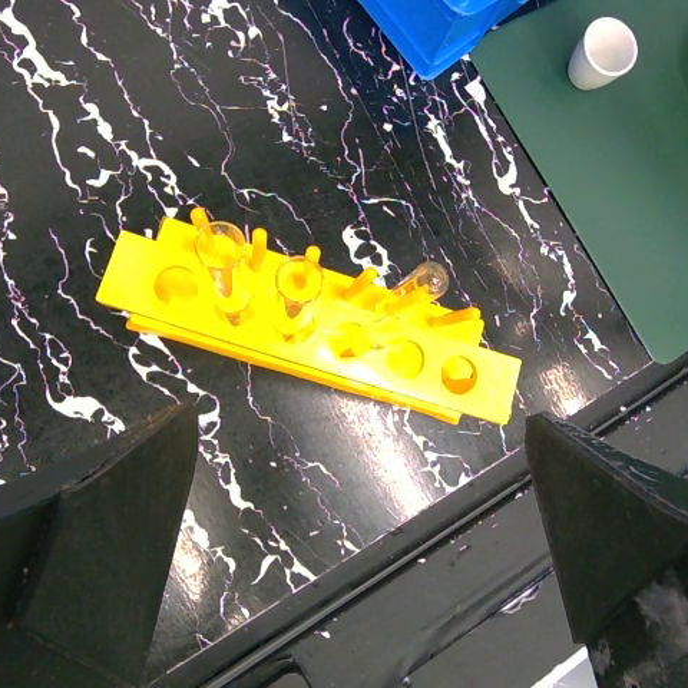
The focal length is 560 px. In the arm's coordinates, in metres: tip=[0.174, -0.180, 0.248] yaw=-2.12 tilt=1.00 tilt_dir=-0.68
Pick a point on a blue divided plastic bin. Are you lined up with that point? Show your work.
Blue divided plastic bin: at (432, 32)
Spot straight below the gripper: (294, 419)
Error right in the image ≈ 0.080 m
Error up in the image ≈ 0.262 m
Image right, in the arm's axes = (cos(yaw), sin(yaw)) = (cos(-2.12), sin(-2.12)) = (-0.522, -0.853)
Image up, in the arm's axes = (-sin(yaw), cos(yaw)) = (0.853, -0.522)
Move = error right × image right + error up × image up = 0.080 × (-0.522, -0.853) + 0.262 × (0.853, -0.522) = (0.182, -0.205) m
Goal = tip + move = (0.174, -0.180) + (0.182, -0.205) = (0.356, -0.385) m
Distance to move = √(0.182² + (-0.205)²) = 0.274 m
Lined up (within 0.02 m)? 0.274 ≥ 0.02, so no
